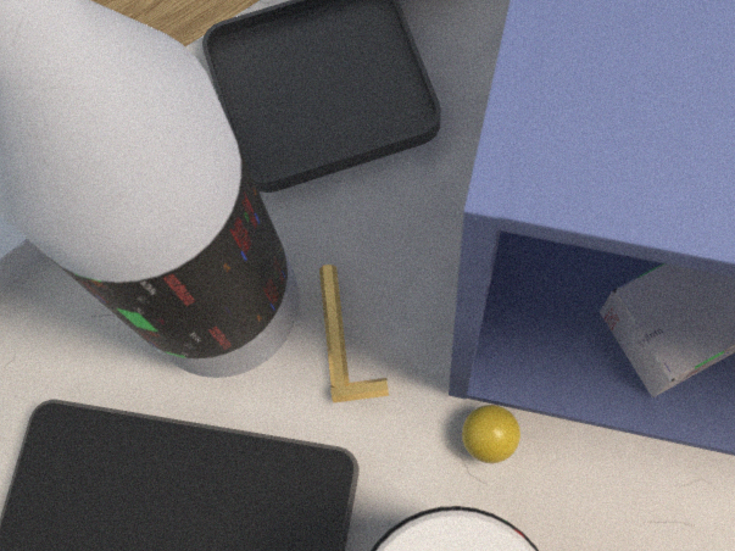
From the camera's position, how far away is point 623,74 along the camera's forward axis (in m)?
0.24

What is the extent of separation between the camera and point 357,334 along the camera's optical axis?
462mm

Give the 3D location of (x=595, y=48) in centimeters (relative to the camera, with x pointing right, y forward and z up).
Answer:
(5.9, 24.2, 5.8)

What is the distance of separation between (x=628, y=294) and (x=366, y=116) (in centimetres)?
16.8

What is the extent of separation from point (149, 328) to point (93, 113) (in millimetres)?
139

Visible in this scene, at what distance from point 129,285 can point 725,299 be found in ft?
0.82

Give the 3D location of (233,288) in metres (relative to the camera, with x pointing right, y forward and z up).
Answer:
(-0.051, 0.363, -0.005)

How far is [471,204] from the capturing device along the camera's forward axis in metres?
0.23

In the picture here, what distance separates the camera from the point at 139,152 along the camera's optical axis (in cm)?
26.8

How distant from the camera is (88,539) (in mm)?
432

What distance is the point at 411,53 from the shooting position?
504 millimetres

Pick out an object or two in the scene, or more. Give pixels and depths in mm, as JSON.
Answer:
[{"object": "ball", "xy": [491, 434], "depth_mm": 417}, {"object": "hex key", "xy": [338, 346], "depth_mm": 453}, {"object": "phone", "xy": [173, 501], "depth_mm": 435}, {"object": "tray", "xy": [322, 83], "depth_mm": 503}]

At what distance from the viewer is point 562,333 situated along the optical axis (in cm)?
44.7

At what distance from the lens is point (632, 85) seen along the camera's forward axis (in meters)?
0.24

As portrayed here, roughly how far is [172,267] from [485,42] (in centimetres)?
26.1
